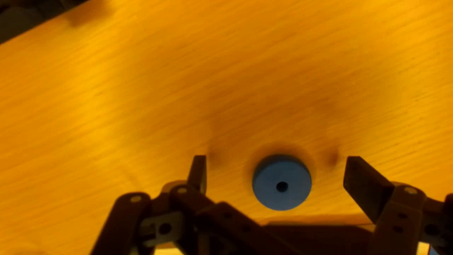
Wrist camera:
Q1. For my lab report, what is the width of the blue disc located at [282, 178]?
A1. 3.8 cm.

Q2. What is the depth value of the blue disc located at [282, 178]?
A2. 17.0 cm.

